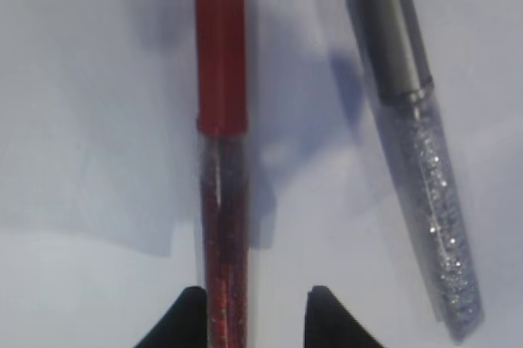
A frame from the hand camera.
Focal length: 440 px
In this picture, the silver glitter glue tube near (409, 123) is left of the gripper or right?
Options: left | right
right
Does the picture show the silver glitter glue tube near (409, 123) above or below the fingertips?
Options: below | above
above
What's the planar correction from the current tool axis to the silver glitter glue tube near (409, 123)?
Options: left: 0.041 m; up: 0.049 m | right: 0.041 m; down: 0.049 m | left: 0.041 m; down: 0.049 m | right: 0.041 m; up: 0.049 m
right: 0.041 m; up: 0.049 m
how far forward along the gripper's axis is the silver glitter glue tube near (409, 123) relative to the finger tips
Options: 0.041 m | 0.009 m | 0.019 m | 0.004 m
0.019 m
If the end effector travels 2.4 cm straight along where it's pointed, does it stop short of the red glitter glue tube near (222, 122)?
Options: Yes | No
No
